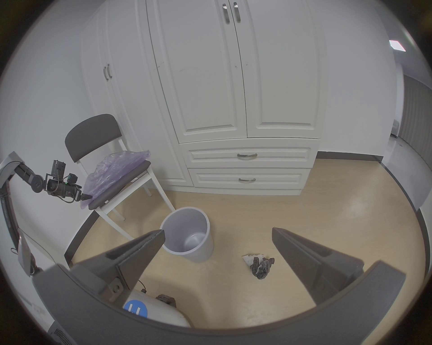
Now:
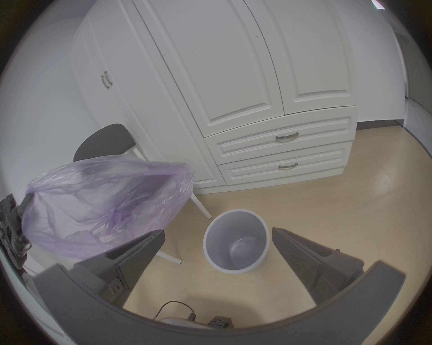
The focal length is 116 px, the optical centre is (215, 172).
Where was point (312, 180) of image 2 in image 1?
[269, 196]
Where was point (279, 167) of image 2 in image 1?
[239, 179]
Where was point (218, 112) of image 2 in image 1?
[193, 125]
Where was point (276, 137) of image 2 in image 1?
[237, 155]
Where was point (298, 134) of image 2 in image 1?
[256, 155]
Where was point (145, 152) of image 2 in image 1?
[128, 144]
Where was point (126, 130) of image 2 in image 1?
[115, 122]
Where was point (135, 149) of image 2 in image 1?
[120, 140]
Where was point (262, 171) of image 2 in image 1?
[224, 180]
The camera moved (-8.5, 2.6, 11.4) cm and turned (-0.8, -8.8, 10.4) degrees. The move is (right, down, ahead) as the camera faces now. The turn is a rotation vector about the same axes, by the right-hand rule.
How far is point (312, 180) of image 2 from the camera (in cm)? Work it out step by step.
In image 1: (269, 196)
Lens distortion: too large to triangulate
Depth ≈ 61.1 cm
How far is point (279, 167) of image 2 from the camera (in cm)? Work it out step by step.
In image 1: (239, 179)
Lens distortion: too large to triangulate
Depth ≈ 60.4 cm
